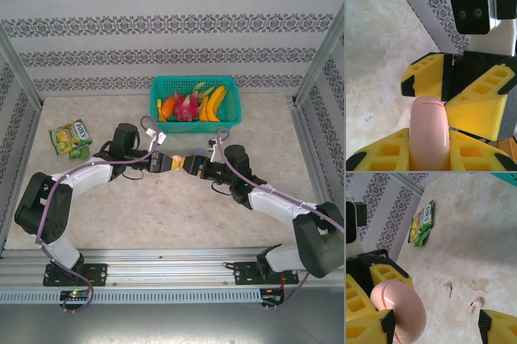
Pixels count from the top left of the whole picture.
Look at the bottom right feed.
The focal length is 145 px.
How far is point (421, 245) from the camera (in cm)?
53.4
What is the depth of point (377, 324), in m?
0.07
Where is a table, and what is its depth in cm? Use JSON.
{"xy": [509, 238], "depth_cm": 25.4}
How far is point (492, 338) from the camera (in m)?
0.07
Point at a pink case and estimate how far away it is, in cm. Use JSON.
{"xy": [398, 314], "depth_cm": 9.1}
